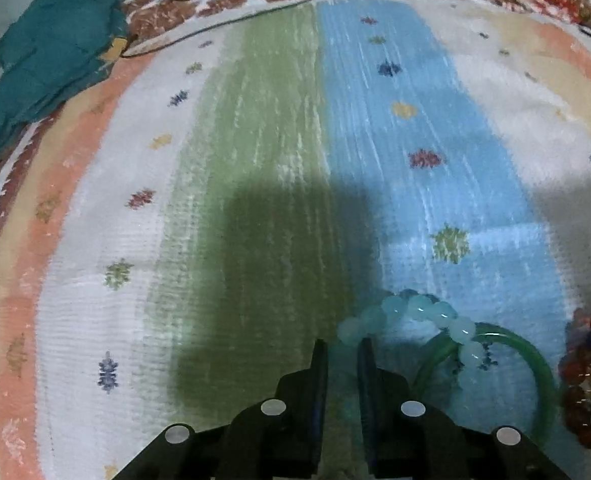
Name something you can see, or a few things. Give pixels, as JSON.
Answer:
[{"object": "teal cloth", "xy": [49, 67]}]

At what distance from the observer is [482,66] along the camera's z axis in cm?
21.9

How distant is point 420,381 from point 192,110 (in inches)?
10.07

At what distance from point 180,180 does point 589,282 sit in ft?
0.852

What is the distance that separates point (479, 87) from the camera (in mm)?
202

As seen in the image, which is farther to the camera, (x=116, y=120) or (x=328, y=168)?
(x=116, y=120)

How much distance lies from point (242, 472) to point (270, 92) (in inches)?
9.72

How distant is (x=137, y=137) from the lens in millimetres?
239

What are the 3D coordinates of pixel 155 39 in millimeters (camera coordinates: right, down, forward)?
(-240, -330, 395)

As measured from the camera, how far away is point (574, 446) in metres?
0.076

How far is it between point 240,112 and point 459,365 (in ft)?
0.724

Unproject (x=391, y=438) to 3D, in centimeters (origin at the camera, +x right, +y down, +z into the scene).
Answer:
(2.2, 4.7, 6.0)

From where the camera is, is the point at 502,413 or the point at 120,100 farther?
the point at 120,100

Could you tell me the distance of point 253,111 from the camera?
0.222m

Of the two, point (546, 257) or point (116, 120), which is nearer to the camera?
point (546, 257)

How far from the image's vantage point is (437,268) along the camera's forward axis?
138mm

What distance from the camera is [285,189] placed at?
178 millimetres

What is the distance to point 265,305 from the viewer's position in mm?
145
